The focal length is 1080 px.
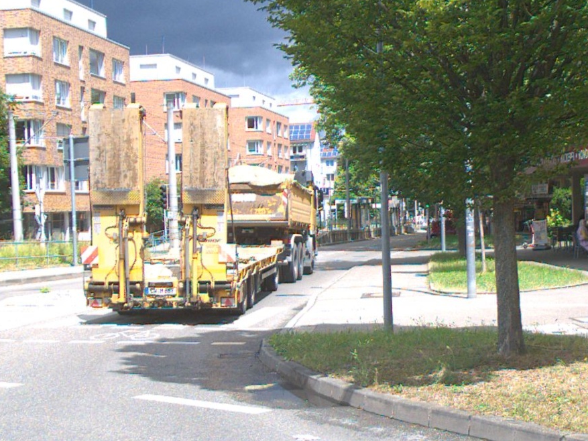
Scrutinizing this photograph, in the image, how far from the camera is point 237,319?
1923 cm

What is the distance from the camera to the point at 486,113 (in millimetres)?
9583

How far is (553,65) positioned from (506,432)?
363 centimetres

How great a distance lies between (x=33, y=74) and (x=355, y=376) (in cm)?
6296

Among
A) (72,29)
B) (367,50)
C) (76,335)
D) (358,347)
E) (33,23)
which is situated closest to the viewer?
(367,50)

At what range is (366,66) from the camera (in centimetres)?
1052

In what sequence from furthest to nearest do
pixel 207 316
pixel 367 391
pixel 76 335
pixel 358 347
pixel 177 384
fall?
1. pixel 207 316
2. pixel 76 335
3. pixel 358 347
4. pixel 177 384
5. pixel 367 391

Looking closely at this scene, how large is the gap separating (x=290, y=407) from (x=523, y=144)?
126 inches

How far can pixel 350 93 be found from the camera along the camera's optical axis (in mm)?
10843

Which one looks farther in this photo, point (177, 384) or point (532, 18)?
point (177, 384)

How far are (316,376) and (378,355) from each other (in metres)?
1.20

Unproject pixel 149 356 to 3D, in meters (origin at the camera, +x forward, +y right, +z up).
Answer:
(14.05, -1.86, -1.67)

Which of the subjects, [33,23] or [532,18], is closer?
[532,18]

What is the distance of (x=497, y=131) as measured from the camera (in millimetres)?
9622

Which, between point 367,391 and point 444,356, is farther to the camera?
point 444,356

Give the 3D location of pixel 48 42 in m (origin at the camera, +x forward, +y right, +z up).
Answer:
(72.52, -16.10, 11.16)

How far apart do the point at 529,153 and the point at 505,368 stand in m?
2.05

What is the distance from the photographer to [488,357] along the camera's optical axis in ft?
34.9

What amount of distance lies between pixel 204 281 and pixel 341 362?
6.76 metres

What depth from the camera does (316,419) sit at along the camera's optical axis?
937 cm

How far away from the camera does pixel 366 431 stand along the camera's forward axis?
8.75m

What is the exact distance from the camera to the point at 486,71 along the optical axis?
34.9 ft

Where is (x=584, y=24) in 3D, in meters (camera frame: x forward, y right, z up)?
(9.98, 2.70, 1.74)
